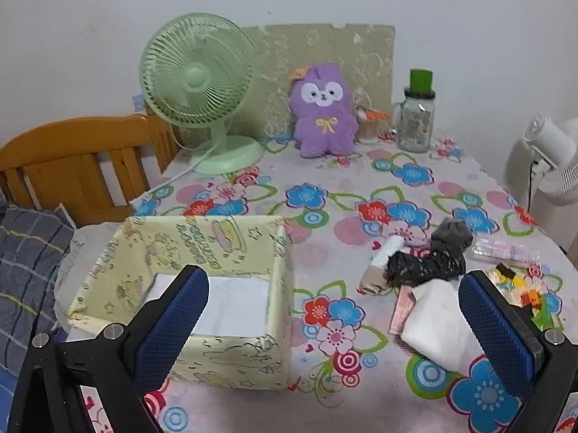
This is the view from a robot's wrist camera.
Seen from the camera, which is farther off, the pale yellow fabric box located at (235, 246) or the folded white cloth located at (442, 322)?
pale yellow fabric box

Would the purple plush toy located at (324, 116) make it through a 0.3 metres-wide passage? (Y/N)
Y.

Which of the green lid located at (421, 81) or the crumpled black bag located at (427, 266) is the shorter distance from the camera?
crumpled black bag

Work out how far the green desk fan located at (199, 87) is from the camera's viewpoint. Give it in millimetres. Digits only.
469

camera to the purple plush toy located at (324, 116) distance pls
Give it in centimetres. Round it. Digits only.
64

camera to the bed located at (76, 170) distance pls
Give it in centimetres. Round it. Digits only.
69

